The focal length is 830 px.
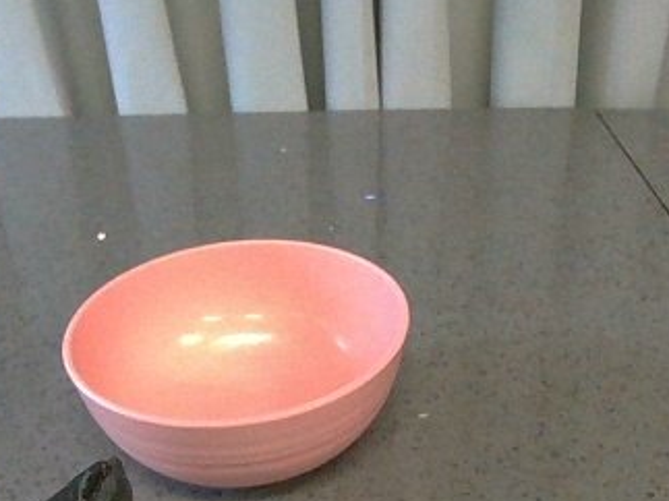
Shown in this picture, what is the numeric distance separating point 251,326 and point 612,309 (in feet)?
0.617

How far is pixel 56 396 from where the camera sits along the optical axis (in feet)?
1.245

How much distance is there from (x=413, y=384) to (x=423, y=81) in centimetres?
40.8

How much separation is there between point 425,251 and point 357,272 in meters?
0.133

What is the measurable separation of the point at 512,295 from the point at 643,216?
5.46 inches

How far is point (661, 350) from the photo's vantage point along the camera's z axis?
0.391 m

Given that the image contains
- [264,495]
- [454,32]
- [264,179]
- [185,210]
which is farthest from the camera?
[454,32]

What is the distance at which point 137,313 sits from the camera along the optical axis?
0.358 m

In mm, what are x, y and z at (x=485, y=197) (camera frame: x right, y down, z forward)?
(103, -35, 559)

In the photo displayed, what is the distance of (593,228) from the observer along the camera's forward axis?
0.512m

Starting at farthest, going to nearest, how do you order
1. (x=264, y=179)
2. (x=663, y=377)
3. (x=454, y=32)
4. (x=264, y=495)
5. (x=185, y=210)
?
(x=454, y=32)
(x=264, y=179)
(x=185, y=210)
(x=663, y=377)
(x=264, y=495)

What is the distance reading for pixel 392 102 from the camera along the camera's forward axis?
73.8 cm

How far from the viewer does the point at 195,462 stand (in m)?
0.281

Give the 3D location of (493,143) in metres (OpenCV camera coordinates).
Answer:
(0.125, -0.083, 0.644)

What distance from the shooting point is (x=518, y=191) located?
1.851 ft

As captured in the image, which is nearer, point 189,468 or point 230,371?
point 189,468

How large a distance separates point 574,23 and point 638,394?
0.437m

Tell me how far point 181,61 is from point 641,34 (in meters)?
0.399

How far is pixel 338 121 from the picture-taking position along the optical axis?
0.703m

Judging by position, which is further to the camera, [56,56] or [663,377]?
[56,56]

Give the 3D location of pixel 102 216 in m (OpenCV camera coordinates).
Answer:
(-0.153, -0.022, 0.556)

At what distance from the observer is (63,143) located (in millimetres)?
682

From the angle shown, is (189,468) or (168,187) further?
(168,187)
